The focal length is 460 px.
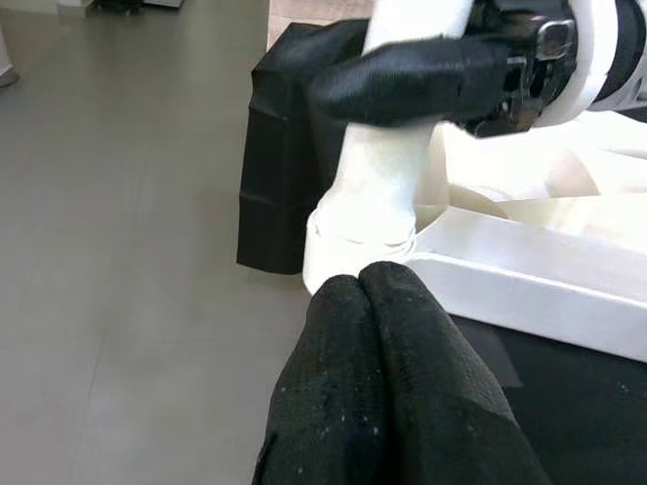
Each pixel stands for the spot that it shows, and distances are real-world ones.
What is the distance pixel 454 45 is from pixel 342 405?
0.110 metres

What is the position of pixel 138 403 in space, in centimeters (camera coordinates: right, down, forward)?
(-34.9, 30.4, 85.7)

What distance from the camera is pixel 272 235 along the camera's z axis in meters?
0.950

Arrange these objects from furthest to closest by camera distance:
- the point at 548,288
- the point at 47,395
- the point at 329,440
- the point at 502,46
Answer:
the point at 47,395 → the point at 548,288 → the point at 502,46 → the point at 329,440

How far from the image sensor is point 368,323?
7.5cm

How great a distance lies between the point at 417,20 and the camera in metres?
0.143

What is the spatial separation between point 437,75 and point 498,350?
15.9 cm

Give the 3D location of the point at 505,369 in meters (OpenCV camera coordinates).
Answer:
(0.092, 0.064, 0.227)

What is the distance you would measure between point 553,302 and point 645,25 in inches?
4.94

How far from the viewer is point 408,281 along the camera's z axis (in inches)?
3.41

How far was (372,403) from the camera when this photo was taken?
61 millimetres

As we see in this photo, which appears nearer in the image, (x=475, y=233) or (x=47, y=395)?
(x=475, y=233)

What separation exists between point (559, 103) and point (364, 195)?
0.254ft

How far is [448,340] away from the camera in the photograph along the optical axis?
6.8 cm

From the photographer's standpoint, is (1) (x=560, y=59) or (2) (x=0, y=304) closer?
(1) (x=560, y=59)

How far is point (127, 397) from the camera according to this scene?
0.863 m

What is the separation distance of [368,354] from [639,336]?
0.221 m

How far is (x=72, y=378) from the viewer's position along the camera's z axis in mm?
876

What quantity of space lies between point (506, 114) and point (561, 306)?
0.118 metres

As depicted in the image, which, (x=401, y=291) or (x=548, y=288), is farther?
(x=548, y=288)

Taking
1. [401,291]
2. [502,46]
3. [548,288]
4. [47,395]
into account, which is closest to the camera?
[401,291]

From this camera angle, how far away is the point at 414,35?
0.478ft

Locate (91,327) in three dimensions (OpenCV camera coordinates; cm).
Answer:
(-48.7, 17.9, 95.5)
